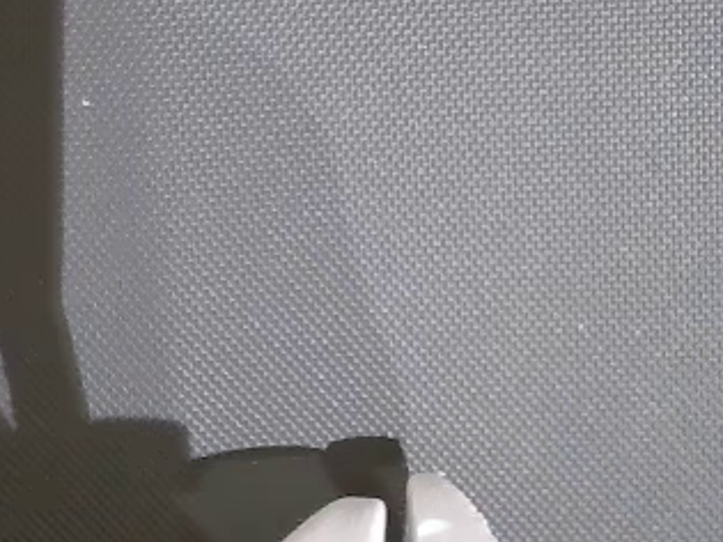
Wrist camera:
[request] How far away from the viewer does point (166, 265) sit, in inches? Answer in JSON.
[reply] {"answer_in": 5.0}
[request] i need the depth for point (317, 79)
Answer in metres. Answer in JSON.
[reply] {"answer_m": 0.124}
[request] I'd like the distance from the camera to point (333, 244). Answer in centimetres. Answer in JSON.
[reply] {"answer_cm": 12.6}
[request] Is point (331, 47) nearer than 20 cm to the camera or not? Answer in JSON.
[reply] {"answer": true}
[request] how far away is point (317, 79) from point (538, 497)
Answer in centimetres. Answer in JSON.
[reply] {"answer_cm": 4.9}
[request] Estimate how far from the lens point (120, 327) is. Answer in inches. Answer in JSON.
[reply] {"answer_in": 5.0}
